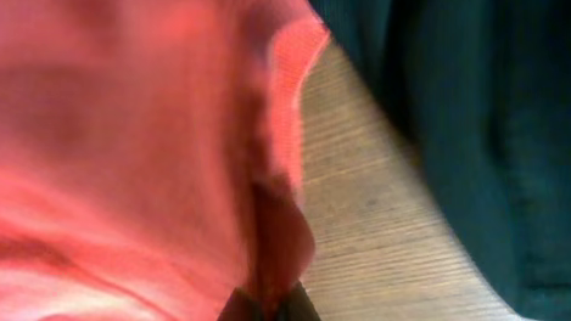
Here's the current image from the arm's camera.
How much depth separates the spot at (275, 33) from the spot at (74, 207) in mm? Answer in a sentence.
The depth of the spot at (74, 207) minus the depth of the spot at (275, 33) comes out to 38mm.
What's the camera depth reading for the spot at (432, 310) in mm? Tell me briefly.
The spot at (432, 310) appears at a camera distance of 158mm.
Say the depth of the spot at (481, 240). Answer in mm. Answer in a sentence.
From where the picture was taken, the spot at (481, 240) is about 124mm away.
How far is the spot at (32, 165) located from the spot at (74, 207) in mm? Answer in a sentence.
A string stretched from the spot at (32, 165) to the spot at (74, 207) would measure 24mm.
